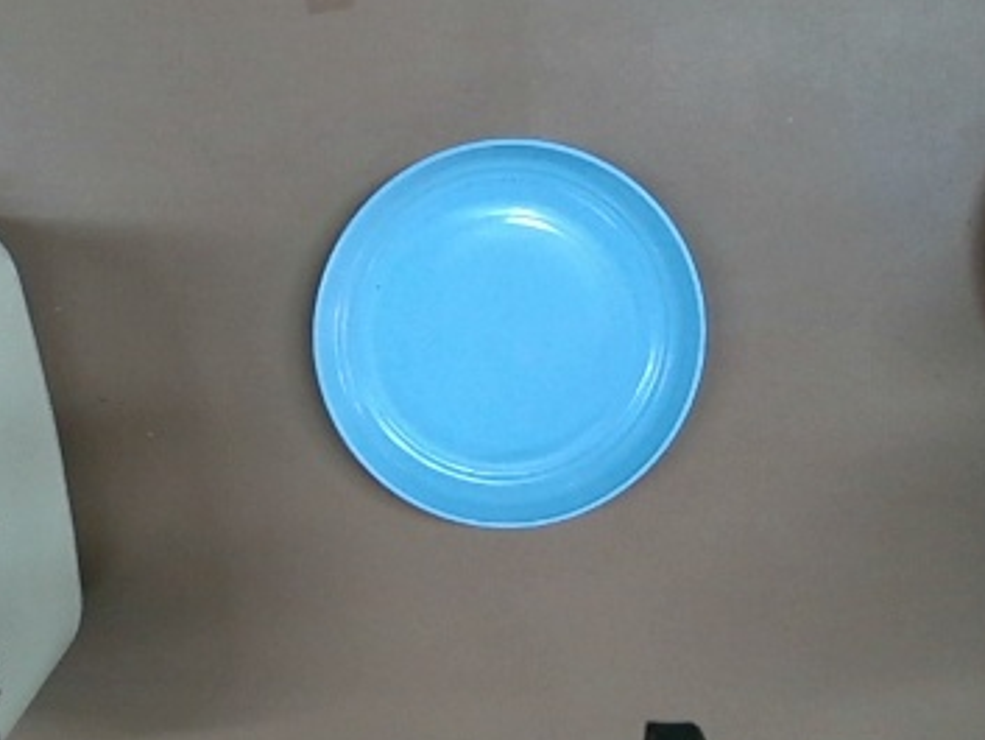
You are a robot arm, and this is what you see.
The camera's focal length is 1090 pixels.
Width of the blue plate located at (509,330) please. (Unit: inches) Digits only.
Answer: 7.9
